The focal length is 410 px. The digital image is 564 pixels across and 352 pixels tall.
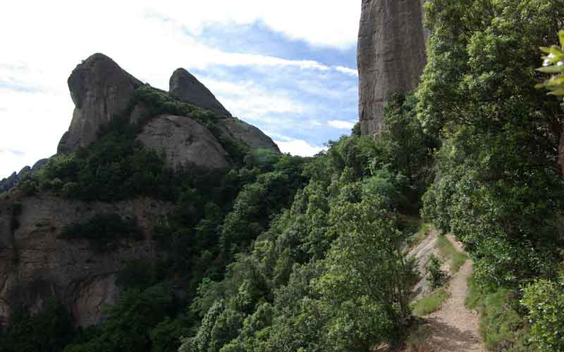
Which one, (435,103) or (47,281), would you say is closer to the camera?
(435,103)

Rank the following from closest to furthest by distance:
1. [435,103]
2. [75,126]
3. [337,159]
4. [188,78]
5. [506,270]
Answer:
[506,270] < [435,103] < [337,159] < [75,126] < [188,78]

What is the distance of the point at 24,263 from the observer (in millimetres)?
39469

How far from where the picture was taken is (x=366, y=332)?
11180 mm

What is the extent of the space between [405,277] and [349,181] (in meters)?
14.8

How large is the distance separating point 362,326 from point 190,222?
36.8m

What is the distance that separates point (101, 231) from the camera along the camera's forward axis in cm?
4284

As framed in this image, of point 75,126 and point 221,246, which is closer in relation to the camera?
point 221,246

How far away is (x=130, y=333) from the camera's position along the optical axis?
105ft

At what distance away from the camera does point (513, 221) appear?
8727 mm

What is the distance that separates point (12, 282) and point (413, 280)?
127 ft

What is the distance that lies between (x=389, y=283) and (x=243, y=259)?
59.4ft

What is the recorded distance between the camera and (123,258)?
43188 mm

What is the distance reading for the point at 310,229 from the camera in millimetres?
24531

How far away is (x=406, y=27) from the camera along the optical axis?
31594mm

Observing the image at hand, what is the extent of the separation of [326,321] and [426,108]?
8.11 meters

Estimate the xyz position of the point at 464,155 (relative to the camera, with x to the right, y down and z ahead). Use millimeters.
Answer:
(4543, -517, 10070)

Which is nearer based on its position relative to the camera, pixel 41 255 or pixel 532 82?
pixel 532 82

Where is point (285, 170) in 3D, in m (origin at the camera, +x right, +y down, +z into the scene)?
(0.36, -0.61, 46.59)

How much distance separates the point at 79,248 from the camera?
41.8m

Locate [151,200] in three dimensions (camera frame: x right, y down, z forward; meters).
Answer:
(-15.06, 2.90, 46.94)

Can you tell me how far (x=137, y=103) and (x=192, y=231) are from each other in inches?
843

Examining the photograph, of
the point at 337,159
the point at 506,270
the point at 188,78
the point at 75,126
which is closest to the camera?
the point at 506,270
